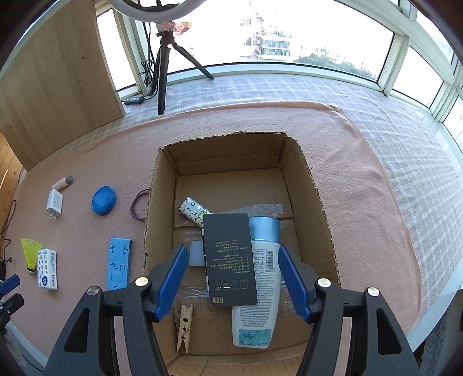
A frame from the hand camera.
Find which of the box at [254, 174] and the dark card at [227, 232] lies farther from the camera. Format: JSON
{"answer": "box"}
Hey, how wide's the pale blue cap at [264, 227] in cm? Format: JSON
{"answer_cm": 3.2}
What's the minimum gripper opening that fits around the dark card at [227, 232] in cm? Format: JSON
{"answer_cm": 4.6}
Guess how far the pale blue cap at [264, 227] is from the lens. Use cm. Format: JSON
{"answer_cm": 18.5}
